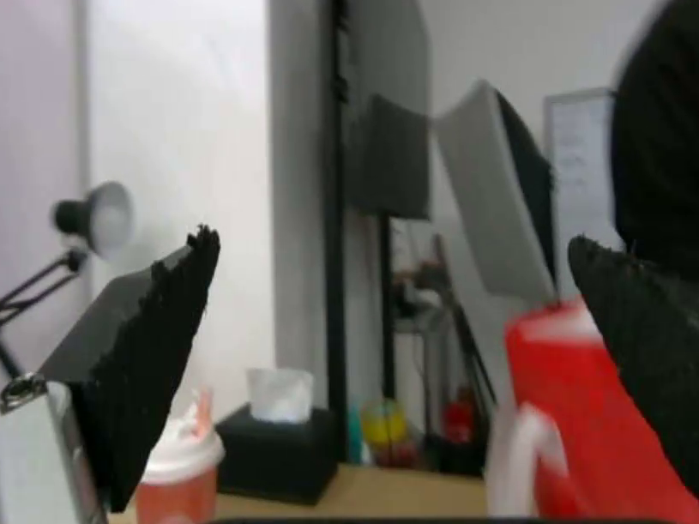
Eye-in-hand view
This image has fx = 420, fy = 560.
Prompt: Say whether the spot at [40, 192] is located less than 70 centimeters from the camera that shot this.
Response: Nope.

Prompt: Estimate the distance between the camera and the spot at [305, 128]. Report lengths in centimetres. Roughly is fine.
Response: 104

Prompt: What depth would a depth sensor at the camera report for the spot at [220, 324]? Report lengths in centimetres. Roughly is fine.
Response: 96

Prompt: Is the spot at [671, 380] at less than 4 centimeters from the camera?
Response: Nope.

Prompt: What is the depth value of the spot at [467, 27]? Report lengths in centimetres. Roughly is fine.
Response: 278

Prompt: Where along the depth axis is the spot at [635, 310], counting from the camera? Report lengths in centimetres. Roughly is fine.
Response: 9

Prompt: How far from the camera would you say the spot at [141, 37] is? Report lengths in centimetres. Roughly is fine.
Response: 102

